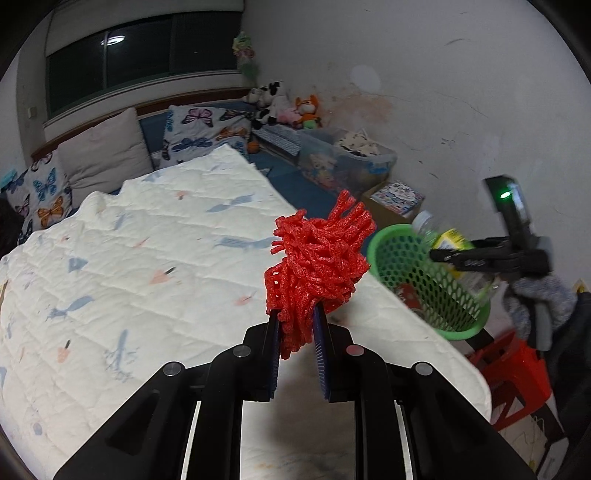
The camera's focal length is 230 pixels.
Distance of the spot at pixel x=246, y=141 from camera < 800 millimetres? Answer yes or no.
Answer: No
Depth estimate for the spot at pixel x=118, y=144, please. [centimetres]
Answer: ~94.6 centimetres
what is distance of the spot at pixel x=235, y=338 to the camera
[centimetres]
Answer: ~21.1 centimetres
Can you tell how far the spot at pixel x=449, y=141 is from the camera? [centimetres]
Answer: ~71.0 centimetres
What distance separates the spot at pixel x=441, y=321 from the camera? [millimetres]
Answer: ~448 millimetres
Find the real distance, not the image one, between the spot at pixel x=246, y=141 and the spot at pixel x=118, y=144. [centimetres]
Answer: ~87.0 centimetres
